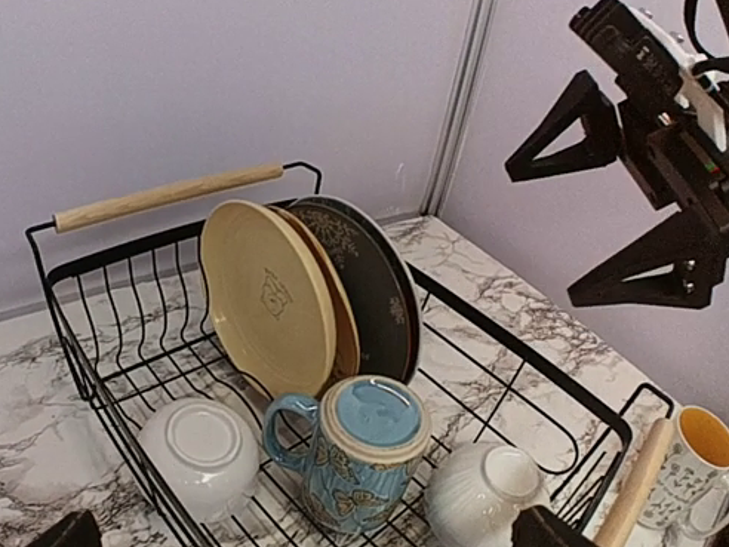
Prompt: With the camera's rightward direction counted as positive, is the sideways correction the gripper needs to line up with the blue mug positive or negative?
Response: positive

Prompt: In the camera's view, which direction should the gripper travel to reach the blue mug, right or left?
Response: right

